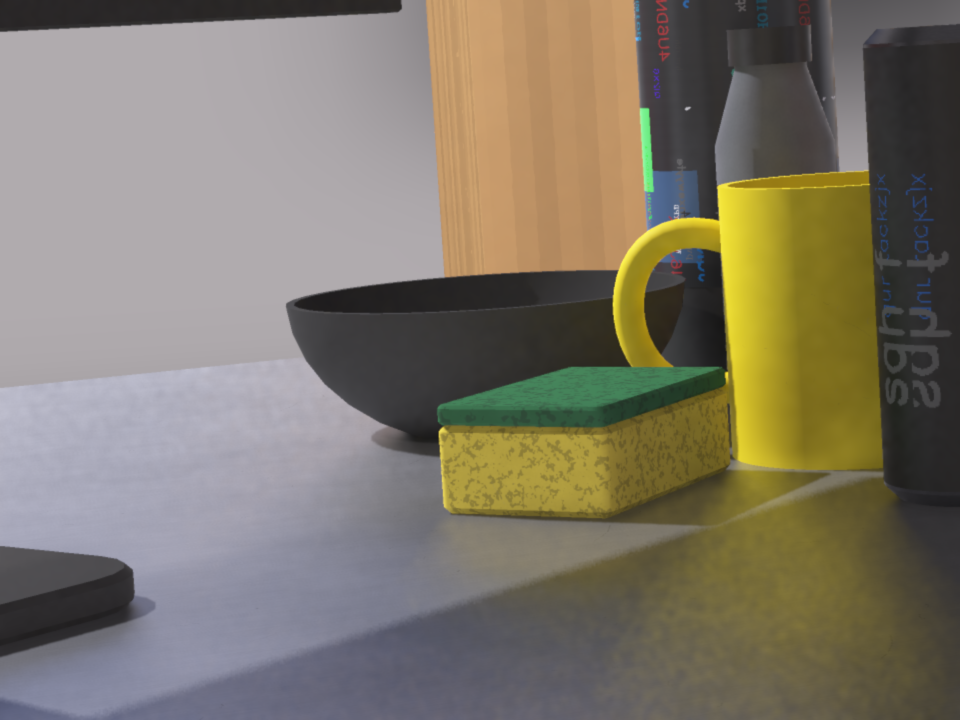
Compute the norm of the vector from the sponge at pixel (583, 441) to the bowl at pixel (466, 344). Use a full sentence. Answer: The actual distance between the sponge at pixel (583, 441) and the bowl at pixel (466, 344) is close to 14.1 cm.
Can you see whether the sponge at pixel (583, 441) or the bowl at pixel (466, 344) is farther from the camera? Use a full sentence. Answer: Of the sponge at pixel (583, 441) and the bowl at pixel (466, 344), the more remote from the camera is the bowl.
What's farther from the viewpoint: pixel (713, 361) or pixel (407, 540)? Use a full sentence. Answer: Ranking pixel (713, 361) and pixel (407, 540) by depth, the farther comes out as pixel (713, 361).
